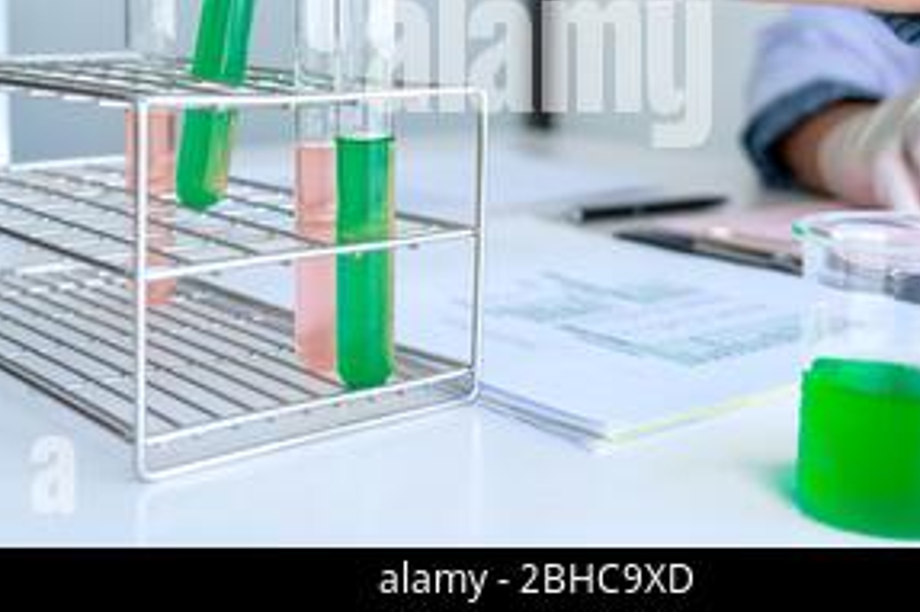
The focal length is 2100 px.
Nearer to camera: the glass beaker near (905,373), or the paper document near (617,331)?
glass beaker

